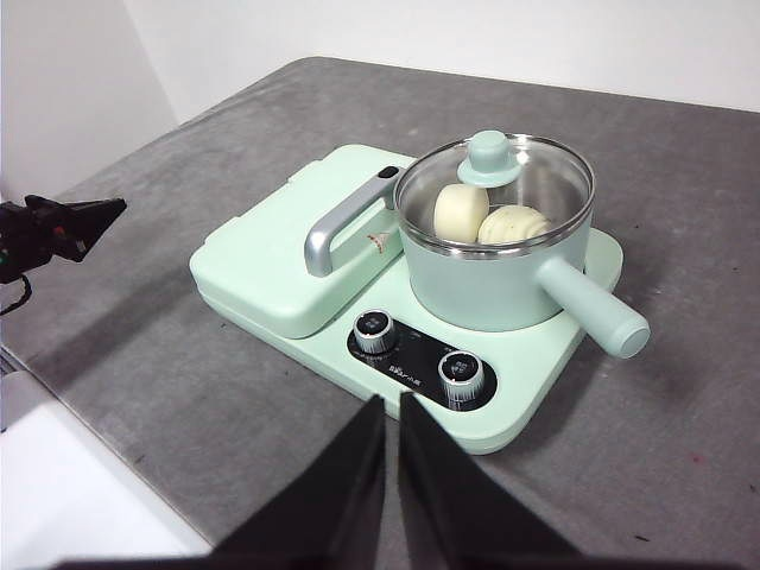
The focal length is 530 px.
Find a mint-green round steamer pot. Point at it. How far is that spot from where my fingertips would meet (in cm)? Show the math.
Where the fingertips would meet: at (393, 411), depth ≈ 12.3 cm
Mint-green round steamer pot: at (511, 285), depth ≈ 39.7 cm
Forward = object depth - fingertip depth = 39.7 - 12.3 = 27.4 cm
Right of the fingertips ≈ 8.9 cm
Down from the fingertips ≈ -2.8 cm
Distance = √(forward² + right² + down²) = √(27.4² + 8.9² + (-2.8)²) = 28.9 cm
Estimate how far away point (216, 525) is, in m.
0.412
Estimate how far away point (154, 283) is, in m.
0.650
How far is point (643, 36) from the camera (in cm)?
73.3
